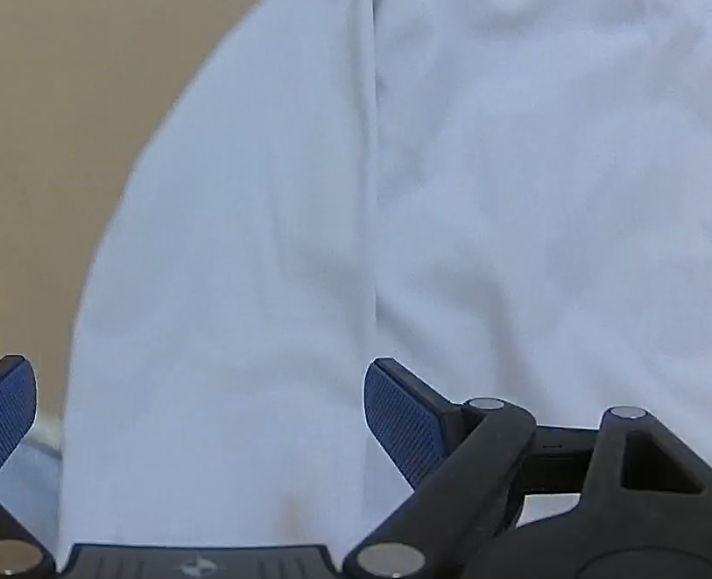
distance camera to point (17, 3) (m) = 0.369
measured distance point (105, 494) to point (17, 3) (m) = 0.335
point (136, 504) z distance from camera (m) = 0.246
point (105, 494) or point (113, 176) in front = point (105, 494)
point (216, 476) distance from viewpoint (m) = 0.258
point (497, 225) distance from lens (m) = 0.317
point (113, 176) to point (497, 225) straight line (m) = 0.200
depth at point (262, 377) (m) = 0.277
